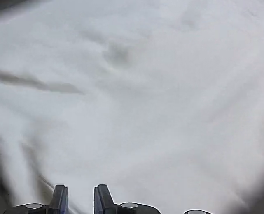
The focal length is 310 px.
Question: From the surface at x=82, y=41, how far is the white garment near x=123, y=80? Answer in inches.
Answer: 3.1

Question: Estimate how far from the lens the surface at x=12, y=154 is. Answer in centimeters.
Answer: 23.1

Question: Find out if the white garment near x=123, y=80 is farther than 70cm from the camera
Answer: Nope.

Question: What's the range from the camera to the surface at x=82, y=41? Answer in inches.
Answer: 13.1

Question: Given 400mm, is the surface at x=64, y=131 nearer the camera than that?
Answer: Yep.

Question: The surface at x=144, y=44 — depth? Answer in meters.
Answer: 0.329

